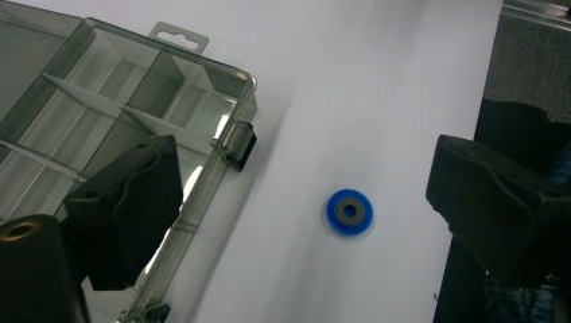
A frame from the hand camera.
[INFO] the surface at x=173, y=291 depth estimate: 18.1 centimeters
[INFO] the surface at x=352, y=98 z-depth: 21.7 centimeters
[INFO] the surface at x=392, y=263 depth: 18.0 centimeters
[INFO] sensor-to-surface at x=349, y=283 distance: 17.7 centimeters
[INFO] measured depth of the surface at x=260, y=248: 18.6 centimeters
